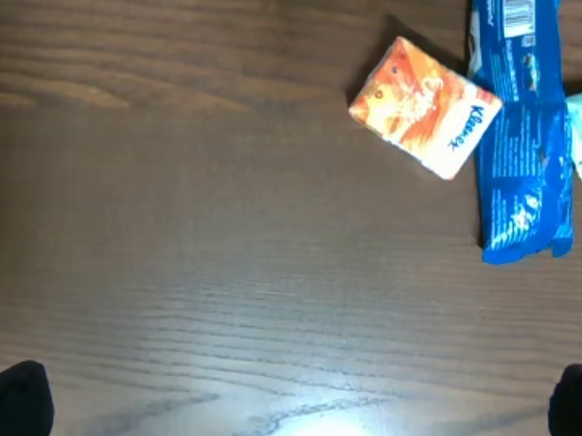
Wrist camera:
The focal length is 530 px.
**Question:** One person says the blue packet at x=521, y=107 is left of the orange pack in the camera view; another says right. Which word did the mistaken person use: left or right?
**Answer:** Left.

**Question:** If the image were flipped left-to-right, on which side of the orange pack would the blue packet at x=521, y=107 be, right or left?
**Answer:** Left.

